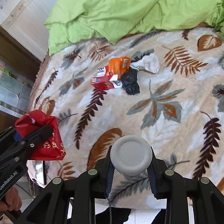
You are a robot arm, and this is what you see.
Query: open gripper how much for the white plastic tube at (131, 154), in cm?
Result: That'd be about 3.0cm.
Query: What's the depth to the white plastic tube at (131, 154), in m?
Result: The depth is 0.081m.
